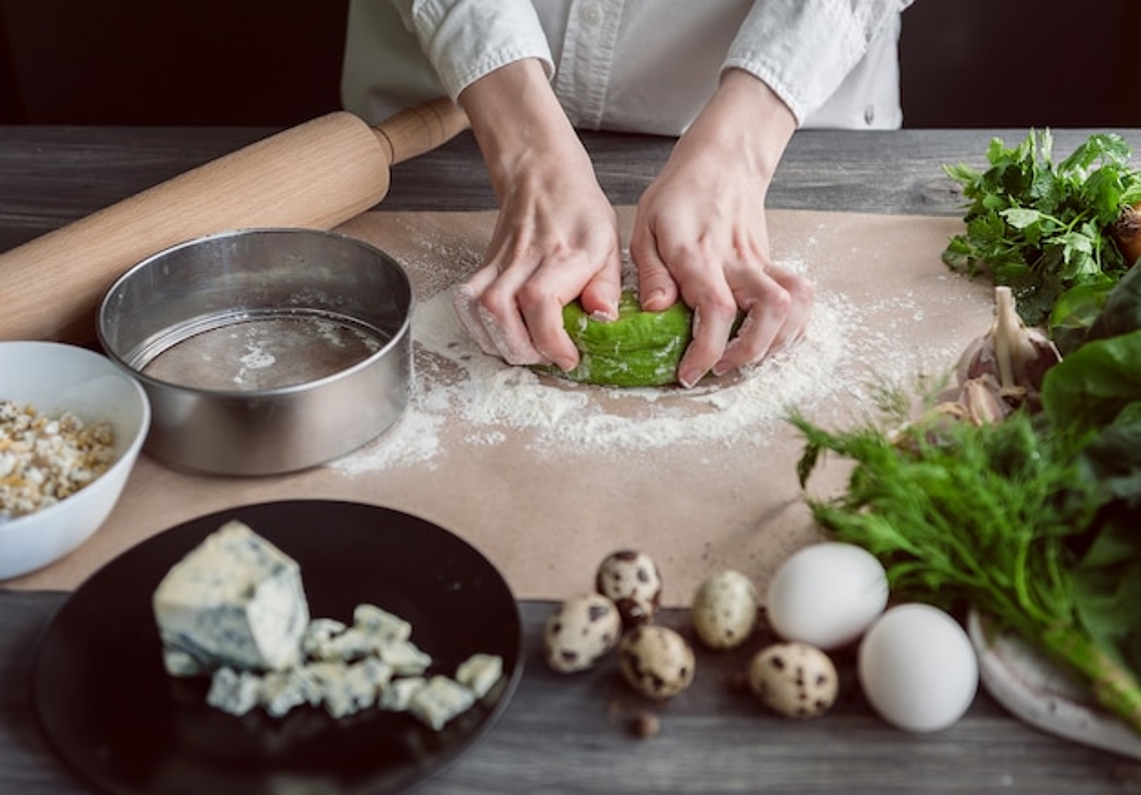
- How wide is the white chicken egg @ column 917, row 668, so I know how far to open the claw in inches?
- Around 1.7 inches.
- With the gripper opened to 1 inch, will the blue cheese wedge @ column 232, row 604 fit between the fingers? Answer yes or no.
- No.
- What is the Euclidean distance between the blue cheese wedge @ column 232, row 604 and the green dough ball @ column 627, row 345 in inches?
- Around 11.4 inches.
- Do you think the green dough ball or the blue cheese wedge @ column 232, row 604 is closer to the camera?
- The blue cheese wedge.
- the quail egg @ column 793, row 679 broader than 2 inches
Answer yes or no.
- No.
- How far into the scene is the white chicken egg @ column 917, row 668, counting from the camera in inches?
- Around 28.9 inches.
